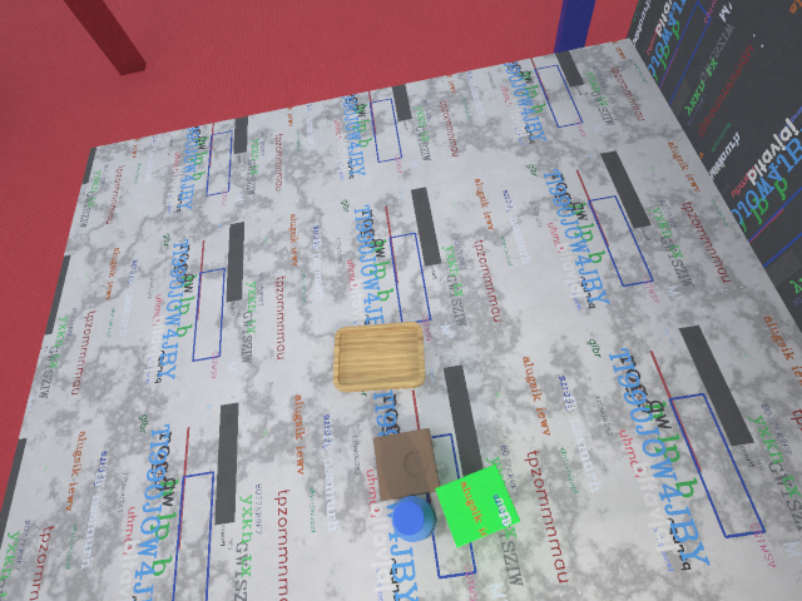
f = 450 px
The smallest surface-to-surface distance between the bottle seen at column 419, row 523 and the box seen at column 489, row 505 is 0.014 m.
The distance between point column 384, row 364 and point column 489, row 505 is 0.264 m.
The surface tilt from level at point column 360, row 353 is 0°.
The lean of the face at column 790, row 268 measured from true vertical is 0°.
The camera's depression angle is 63°.
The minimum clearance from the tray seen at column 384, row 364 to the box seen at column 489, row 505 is 0.137 m.
